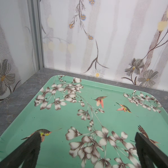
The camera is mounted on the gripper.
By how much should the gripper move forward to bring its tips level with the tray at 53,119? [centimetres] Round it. About 12 cm.
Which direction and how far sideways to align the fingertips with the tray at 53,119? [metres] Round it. 0.09 m to the left.
